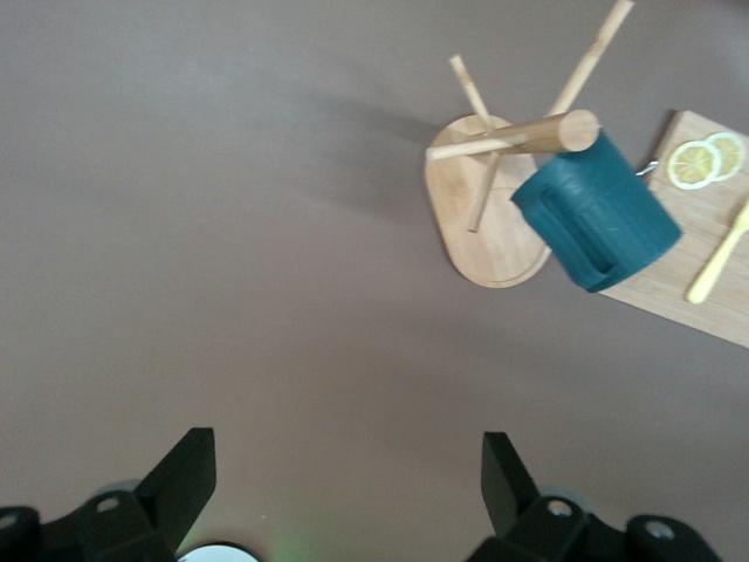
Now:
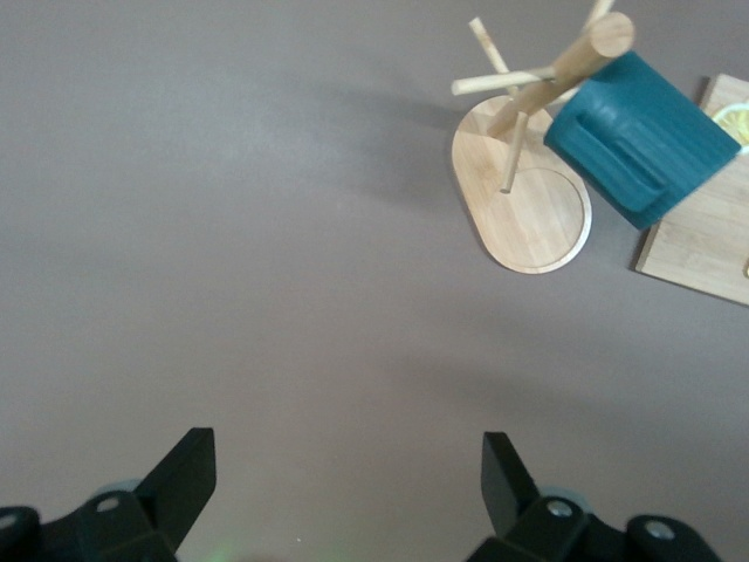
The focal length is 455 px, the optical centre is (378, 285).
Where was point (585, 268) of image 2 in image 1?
[543, 284]
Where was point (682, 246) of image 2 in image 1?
hidden
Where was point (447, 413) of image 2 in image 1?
[406, 410]
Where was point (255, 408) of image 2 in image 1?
[223, 398]
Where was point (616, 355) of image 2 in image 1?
[564, 363]
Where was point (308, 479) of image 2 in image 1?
[272, 464]
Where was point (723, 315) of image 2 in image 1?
[662, 332]
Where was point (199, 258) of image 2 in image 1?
[168, 254]
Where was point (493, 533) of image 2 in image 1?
on the gripper
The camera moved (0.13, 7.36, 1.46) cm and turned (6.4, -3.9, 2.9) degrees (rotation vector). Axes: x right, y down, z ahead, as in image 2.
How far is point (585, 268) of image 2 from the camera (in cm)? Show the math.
In image 1: (543, 284)
Lens distortion: small
Without the rotation = (543, 284) rotated by (-6.4, 3.9, -2.9) degrees = (581, 326)
Disparity in y = 326 − 268 = 58 px
Pixels from centre = 326 − 285 = 41 px
Depth = (focal length × move down − pixels from centre × move ahead) / disparity = (455 × 7.36 − 41 × 1.46) / 58 = (3348.8 − 59.86) / 58 = 3288.94 / 58 = 56.7 cm
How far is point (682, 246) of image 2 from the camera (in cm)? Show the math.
In image 1: hidden, so can't triangulate
Depth by eye ≈ 54.4 cm
